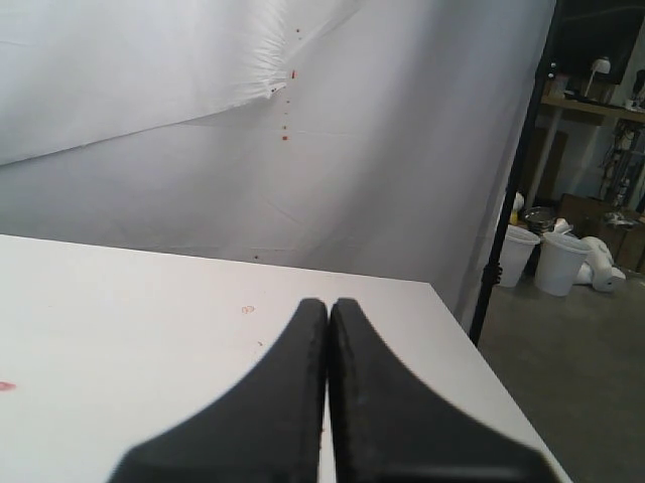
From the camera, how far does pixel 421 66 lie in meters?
0.990

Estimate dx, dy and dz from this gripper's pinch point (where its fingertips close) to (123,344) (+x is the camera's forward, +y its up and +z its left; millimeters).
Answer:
(374, -88, 198)

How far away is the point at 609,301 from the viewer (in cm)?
316.3

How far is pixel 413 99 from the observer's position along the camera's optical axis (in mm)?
1008

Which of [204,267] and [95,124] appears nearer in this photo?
[204,267]

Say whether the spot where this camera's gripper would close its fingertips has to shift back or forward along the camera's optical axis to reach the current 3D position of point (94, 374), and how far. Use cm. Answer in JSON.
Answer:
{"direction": "forward", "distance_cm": 32.5}

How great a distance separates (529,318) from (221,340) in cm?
247.7

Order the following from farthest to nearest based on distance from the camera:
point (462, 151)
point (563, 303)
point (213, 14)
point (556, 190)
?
point (556, 190), point (563, 303), point (462, 151), point (213, 14)

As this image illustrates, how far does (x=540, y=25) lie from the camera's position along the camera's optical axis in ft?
3.224

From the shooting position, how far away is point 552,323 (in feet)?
8.729

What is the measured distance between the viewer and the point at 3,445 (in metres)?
0.357

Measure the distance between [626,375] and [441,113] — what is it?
192.1 centimetres

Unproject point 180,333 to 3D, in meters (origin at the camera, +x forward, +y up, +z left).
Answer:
(0.530, -0.119, 0.150)

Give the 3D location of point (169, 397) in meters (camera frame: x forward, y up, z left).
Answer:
(0.436, -0.154, 0.132)

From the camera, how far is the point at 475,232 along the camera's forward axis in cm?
111.5

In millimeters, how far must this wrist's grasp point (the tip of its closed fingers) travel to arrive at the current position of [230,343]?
432

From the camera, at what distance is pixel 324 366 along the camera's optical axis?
9.7 centimetres

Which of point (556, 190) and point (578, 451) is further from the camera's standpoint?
point (556, 190)

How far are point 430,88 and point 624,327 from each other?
8.124 feet

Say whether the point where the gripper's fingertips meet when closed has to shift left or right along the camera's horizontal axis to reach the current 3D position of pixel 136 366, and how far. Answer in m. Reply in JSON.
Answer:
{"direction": "left", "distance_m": 0.174}

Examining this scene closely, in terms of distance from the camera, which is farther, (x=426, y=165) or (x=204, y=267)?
(x=426, y=165)

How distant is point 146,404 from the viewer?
423 mm

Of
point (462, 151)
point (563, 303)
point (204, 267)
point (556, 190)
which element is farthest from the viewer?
point (556, 190)

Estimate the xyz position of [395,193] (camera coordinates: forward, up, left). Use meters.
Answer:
(1.067, 0.061, -0.158)

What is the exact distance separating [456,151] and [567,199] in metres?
2.976

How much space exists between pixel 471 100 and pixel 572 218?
3.022m

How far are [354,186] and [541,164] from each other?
301.3 centimetres
